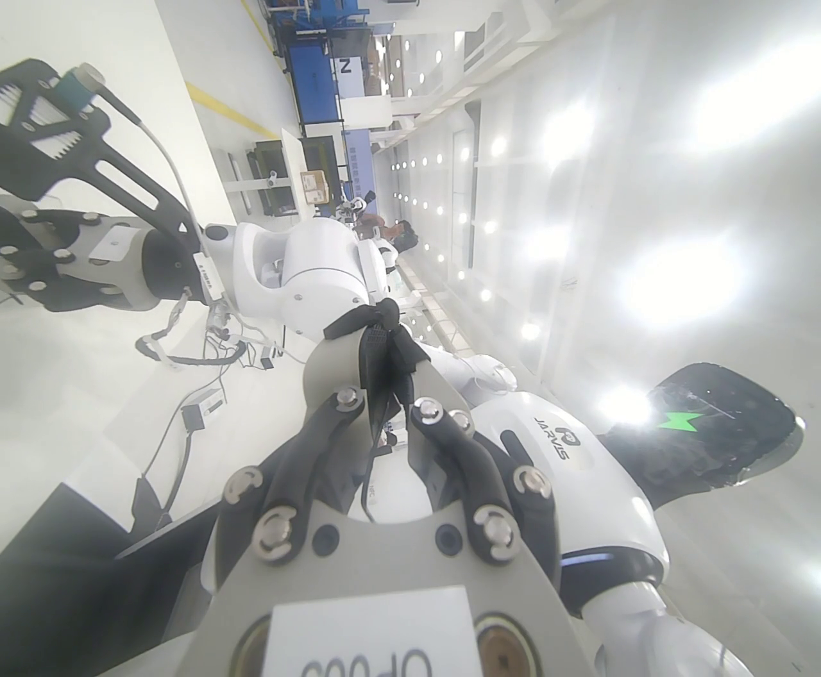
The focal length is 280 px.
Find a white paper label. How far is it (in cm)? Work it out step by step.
Pixel: (368, 624)
Edge pixels: (268, 631), (473, 631)
Span in pixels = 473 - 268 = 205 px
True span ~ 3.5 cm
Distance from the camera = focal length * true span / span in pixels = 280 * 3.5 / 205 = 4.8 cm
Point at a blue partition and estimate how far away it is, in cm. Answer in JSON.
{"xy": [317, 70], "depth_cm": 495.4}
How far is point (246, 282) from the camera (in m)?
0.222
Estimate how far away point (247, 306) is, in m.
0.230
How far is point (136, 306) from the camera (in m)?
0.218
